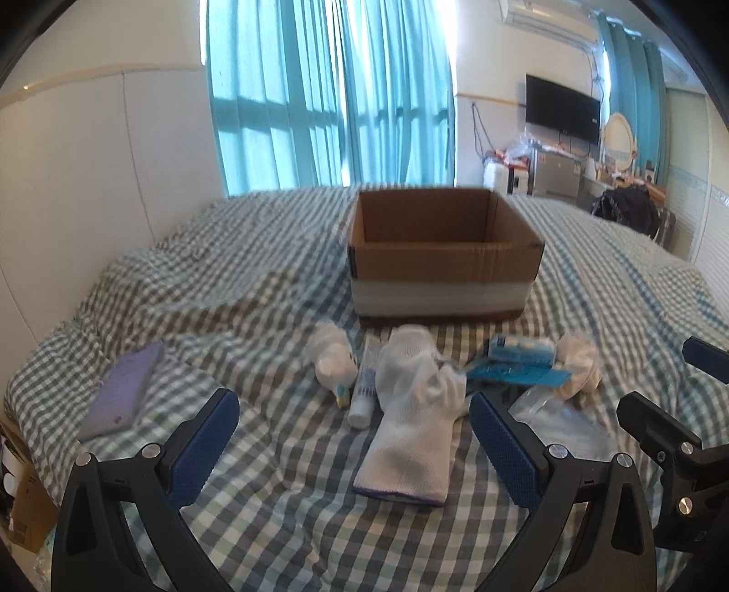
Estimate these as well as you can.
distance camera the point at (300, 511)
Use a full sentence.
The camera sees the point at (300, 511) at a depth of 16.4 centimeters.
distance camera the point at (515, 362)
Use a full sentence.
The camera sees the point at (515, 362) at a depth of 24.0 centimeters.
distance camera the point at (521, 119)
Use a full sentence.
The camera sees the point at (521, 119) at a depth of 149.2 centimeters.
